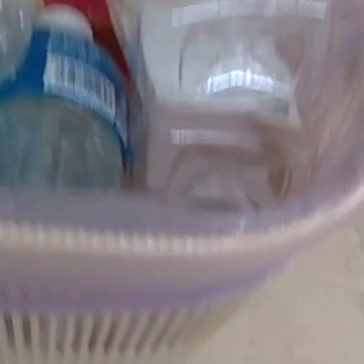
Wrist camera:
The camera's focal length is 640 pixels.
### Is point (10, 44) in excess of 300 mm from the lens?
no

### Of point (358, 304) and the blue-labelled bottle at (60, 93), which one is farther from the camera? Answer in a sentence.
The more distant is point (358, 304).

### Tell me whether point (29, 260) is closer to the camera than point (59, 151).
yes

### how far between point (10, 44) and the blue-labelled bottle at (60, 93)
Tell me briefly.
About 24 mm apart.

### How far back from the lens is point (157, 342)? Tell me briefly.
Close to 221 mm.

